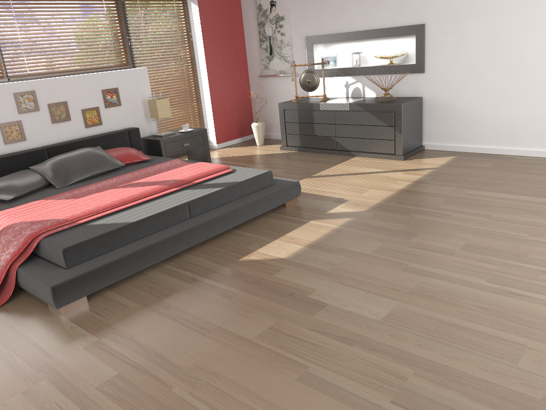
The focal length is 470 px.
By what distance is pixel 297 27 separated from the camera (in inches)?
242

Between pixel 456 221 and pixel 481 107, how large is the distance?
2164 millimetres

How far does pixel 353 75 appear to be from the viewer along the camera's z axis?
581 centimetres

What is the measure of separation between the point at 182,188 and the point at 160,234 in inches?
26.3

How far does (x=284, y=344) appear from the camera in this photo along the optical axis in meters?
2.17

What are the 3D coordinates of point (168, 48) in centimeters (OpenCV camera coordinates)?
(-133, -200, 605)

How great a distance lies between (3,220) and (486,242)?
10.6 feet

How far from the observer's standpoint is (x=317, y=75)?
5805mm

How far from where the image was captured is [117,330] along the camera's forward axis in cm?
241

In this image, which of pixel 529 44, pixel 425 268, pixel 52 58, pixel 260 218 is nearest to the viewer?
pixel 425 268

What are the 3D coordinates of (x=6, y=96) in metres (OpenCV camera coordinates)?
(-2.52, -1.02, 4.47)

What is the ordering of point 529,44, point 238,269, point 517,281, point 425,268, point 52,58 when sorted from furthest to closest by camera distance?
point 52,58 → point 529,44 → point 238,269 → point 425,268 → point 517,281

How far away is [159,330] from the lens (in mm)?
2379

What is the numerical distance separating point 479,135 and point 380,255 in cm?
282

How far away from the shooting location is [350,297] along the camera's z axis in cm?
251

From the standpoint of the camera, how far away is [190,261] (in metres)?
3.14

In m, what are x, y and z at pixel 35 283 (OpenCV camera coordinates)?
(-1.33, 0.44, 2.66)

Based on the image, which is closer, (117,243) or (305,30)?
(117,243)

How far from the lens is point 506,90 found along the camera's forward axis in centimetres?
475

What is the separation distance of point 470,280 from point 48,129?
4196 mm

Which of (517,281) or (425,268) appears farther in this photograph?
(425,268)

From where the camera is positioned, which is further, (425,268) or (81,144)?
(81,144)

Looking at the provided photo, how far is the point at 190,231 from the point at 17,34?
10.2ft
